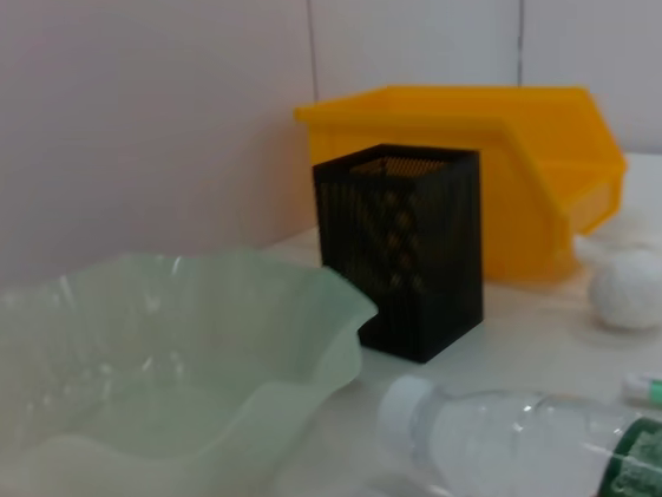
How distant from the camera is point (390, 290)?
1.308 ft

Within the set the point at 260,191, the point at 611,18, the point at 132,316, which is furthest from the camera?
the point at 611,18

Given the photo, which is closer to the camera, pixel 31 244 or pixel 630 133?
pixel 31 244

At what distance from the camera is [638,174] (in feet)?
2.516

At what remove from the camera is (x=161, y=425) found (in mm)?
359

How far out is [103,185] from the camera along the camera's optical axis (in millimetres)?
484

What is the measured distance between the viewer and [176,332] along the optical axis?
427 mm

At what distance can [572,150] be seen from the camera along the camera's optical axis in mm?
568

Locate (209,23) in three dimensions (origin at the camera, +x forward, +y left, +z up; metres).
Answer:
(0.531, 0.089, 0.165)

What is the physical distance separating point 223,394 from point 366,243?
11.2 cm

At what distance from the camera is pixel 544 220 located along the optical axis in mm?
465

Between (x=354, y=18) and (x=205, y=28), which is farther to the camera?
(x=354, y=18)

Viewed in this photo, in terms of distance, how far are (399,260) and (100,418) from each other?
0.175m

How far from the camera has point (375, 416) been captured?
359 millimetres

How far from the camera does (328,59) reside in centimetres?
64.2

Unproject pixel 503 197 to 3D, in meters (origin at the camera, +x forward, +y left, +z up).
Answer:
(0.481, -0.115, 0.034)

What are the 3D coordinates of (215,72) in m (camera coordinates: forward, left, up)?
(0.543, 0.087, 0.132)

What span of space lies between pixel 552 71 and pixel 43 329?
728 mm

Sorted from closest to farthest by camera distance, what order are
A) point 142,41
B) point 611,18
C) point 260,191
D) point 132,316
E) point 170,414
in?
point 170,414 → point 132,316 → point 142,41 → point 260,191 → point 611,18

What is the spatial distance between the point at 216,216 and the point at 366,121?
14.1 cm

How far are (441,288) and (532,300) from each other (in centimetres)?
10.3

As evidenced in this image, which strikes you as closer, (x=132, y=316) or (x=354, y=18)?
(x=132, y=316)

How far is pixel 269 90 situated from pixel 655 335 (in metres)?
0.345
